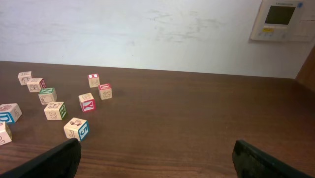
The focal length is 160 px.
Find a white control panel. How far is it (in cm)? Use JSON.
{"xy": [281, 19], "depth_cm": 51.7}
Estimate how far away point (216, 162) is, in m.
0.285
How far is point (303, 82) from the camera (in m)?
0.607
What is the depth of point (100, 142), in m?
0.307
